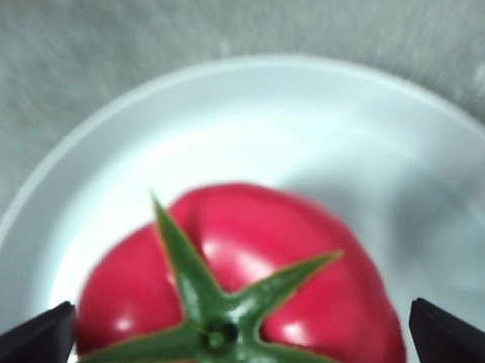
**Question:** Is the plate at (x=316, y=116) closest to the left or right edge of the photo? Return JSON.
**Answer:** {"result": "right"}

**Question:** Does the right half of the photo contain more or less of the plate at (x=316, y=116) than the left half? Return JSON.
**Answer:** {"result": "more"}

